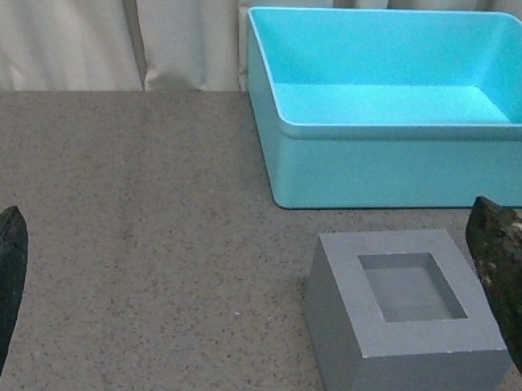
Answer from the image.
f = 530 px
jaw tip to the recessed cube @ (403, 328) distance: 24 cm
